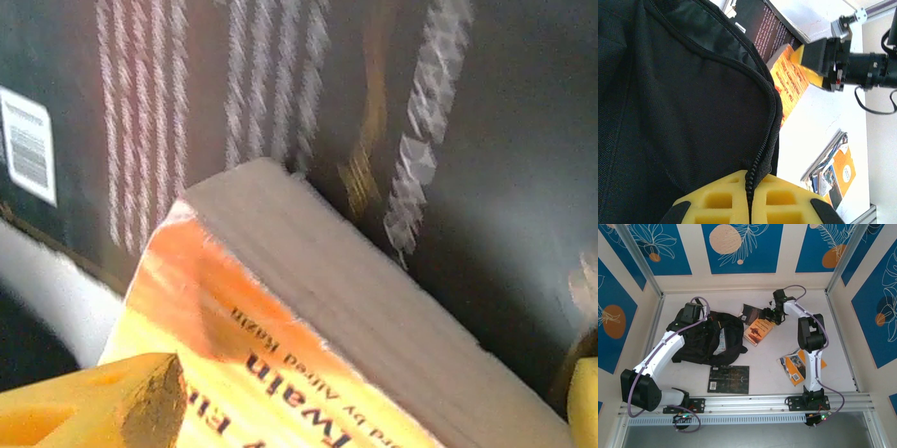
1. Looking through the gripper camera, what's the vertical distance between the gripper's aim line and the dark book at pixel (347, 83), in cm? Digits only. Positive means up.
5.0
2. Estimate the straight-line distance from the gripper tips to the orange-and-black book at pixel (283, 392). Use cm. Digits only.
1.8
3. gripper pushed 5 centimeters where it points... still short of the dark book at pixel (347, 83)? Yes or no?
no
